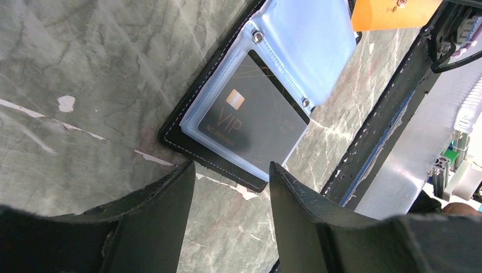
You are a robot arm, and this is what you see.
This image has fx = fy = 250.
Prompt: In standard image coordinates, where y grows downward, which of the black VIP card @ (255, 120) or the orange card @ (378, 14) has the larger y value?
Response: The black VIP card

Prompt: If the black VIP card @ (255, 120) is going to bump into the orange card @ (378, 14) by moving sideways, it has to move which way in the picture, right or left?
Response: Right

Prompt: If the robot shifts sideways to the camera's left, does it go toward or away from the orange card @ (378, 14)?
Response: Away from

